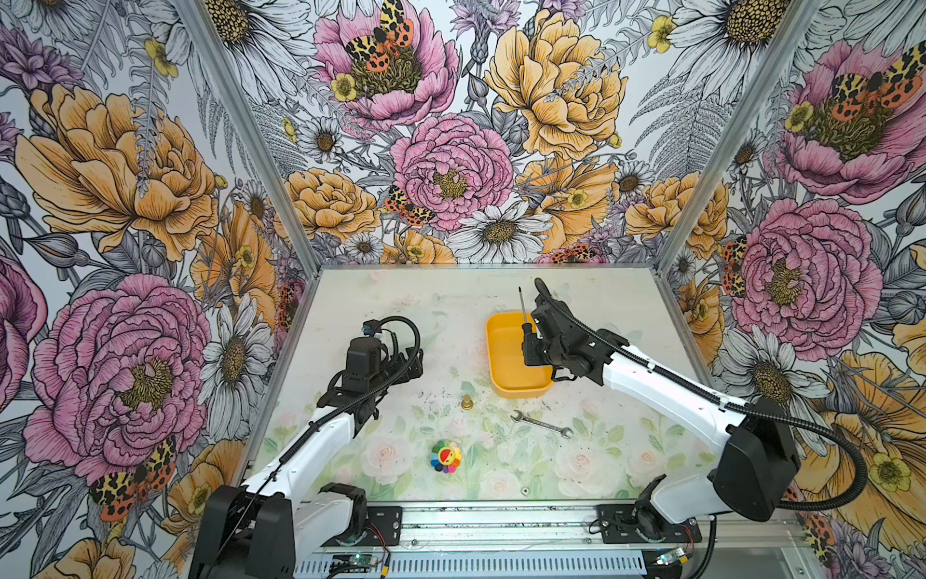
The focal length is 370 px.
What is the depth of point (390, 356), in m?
0.778
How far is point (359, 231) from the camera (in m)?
1.172
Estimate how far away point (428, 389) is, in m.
0.952
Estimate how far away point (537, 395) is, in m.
0.940
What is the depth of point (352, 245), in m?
1.214
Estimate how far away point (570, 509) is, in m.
0.785
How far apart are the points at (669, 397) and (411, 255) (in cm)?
93.4
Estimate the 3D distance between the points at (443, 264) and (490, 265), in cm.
16.4
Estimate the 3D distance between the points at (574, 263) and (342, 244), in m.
0.797
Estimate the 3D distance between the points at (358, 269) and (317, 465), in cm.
82.9
